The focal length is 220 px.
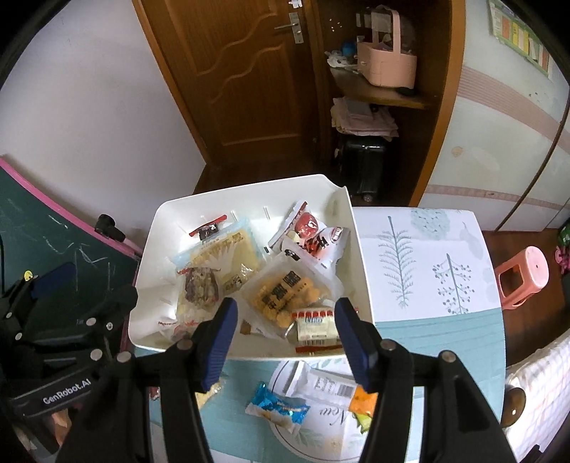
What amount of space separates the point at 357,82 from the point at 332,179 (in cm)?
69.0

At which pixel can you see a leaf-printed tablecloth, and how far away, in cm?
[427,256], 30.2 cm

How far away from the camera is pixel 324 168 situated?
4.417ft

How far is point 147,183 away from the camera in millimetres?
920

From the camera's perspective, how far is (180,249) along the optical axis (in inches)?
14.84

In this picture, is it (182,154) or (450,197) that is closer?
(450,197)

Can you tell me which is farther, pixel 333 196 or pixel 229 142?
pixel 229 142

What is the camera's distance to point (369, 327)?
90 mm

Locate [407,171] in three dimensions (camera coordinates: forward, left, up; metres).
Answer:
(0.794, -0.520, 0.317)

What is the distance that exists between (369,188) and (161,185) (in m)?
1.146

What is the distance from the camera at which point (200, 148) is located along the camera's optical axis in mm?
1364

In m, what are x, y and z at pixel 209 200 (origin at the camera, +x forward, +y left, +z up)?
(0.337, 0.125, 0.074)

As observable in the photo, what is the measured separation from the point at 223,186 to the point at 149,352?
1291 mm

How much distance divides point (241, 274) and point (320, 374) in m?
0.178

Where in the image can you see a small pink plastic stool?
(524, 274)

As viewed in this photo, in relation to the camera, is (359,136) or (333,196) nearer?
(333,196)

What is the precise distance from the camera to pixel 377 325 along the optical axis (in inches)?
10.59

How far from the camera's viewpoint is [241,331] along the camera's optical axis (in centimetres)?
29.2

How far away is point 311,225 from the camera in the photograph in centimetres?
30.4
